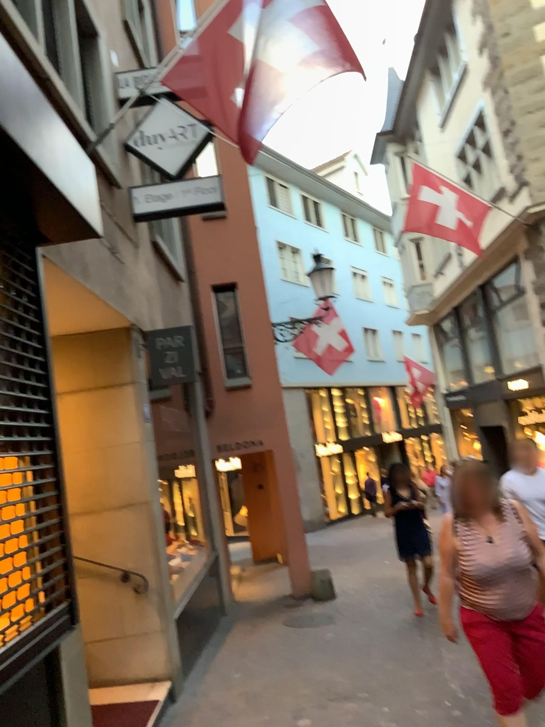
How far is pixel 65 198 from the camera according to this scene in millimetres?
2775

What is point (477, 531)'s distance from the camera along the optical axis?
3.09 m

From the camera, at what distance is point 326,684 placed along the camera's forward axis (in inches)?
180

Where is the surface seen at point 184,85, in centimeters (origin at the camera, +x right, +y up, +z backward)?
(-63, 197, -443)

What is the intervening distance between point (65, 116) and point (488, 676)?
3.47 metres

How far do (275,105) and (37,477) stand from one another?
2.57 meters

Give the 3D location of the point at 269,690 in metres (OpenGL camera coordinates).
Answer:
(-0.01, -2.55, -4.65)

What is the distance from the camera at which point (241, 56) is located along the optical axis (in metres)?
4.32

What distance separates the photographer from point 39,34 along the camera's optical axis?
369 centimetres

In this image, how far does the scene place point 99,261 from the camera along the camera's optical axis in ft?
14.2

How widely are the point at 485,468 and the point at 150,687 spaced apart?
2.86 m

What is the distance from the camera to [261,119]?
382cm

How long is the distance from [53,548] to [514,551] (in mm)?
2184

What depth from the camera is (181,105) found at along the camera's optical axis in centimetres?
446

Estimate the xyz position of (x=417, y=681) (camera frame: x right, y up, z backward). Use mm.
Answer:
(1049, -2340, -4371)

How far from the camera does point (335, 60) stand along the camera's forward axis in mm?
3873
